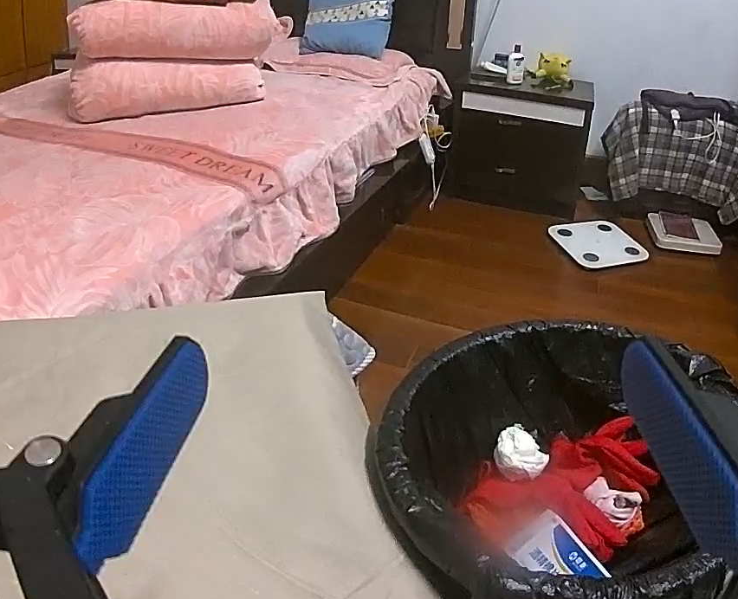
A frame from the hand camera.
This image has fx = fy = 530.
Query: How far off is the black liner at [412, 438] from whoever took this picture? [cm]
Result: The black liner at [412, 438] sits about 44.5 centimetres away.
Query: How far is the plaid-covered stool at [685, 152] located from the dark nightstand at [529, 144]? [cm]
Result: The distance is about 61.1 centimetres.
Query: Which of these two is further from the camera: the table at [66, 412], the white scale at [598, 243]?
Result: The white scale, by depth.
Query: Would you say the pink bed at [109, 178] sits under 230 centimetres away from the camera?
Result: yes
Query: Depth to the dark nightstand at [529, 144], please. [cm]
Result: The depth is 181.3 centimetres.
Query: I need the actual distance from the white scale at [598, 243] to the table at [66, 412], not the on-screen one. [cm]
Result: Looks like 170.8 centimetres.
